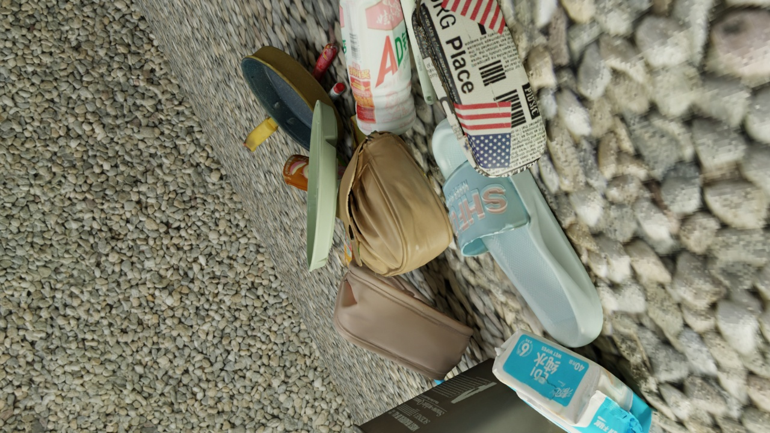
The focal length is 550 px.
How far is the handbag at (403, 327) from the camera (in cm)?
83.6
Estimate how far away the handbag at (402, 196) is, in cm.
63.6
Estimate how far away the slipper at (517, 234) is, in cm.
51.9
